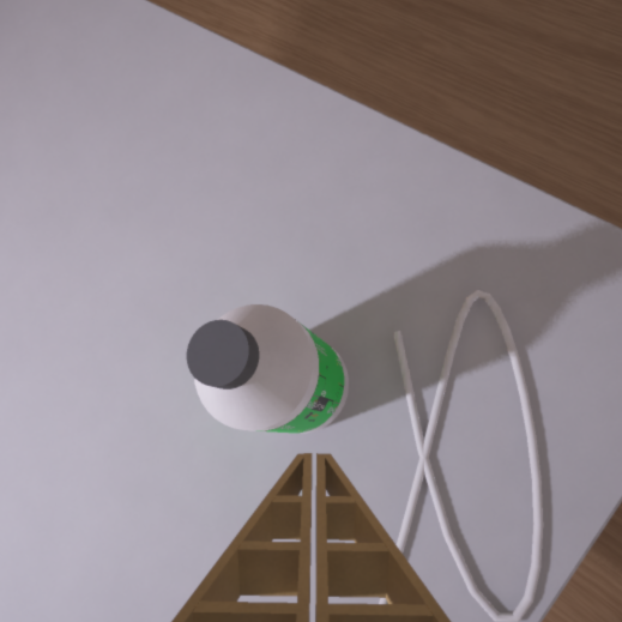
What's the z-distance of the bottle at (266, 372) from the camera, in cm? Use a full sentence.
Answer:
In camera coordinates, the bottle at (266, 372) has a depth of 24.1 cm.
Identify whichever of the spot at pixel (106, 127) and the spot at pixel (405, 96) lies farther from the camera. Use a full sentence.
Answer:
Ranking the spot at pixel (106, 127) and the spot at pixel (405, 96) by depth, the farther comes out as the spot at pixel (405, 96).
Estimate how far from the lens the spot at pixel (587, 49) is. Give it in cm. Use a full sentence.
Answer:
Looking through the camera, the spot at pixel (587, 49) is about 108.4 cm away.
Please estimate how far the bottle at (266, 372) lies from the spot at pixel (140, 318). Give it in cm. Use a full sentence.
Answer:
Measured in 3D, the distance from the bottle at (266, 372) to the spot at pixel (140, 318) is 19.5 cm.
Estimate depth: the spot at pixel (140, 318). Give it in cm. Use a full sentence.
Answer:
The distance between the lens and the spot at pixel (140, 318) is 40.0 cm.
What's the camera's distance to the spot at pixel (100, 400), in cm? Use a full sentence.
Answer:
From the viewpoint of this photo, the spot at pixel (100, 400) is 39.2 cm away.
Give me the range from the camera to the spot at pixel (356, 112). Give it in cm. Use a full sentence.
Answer:
In this image, the depth of the spot at pixel (356, 112) is roughly 39.3 cm.
What's the distance between the spot at pixel (100, 400) and the spot at pixel (356, 112), in cm? Use a full sentence.
Answer:
The segment joining the spot at pixel (100, 400) and the spot at pixel (356, 112) has a length of 29.4 cm.
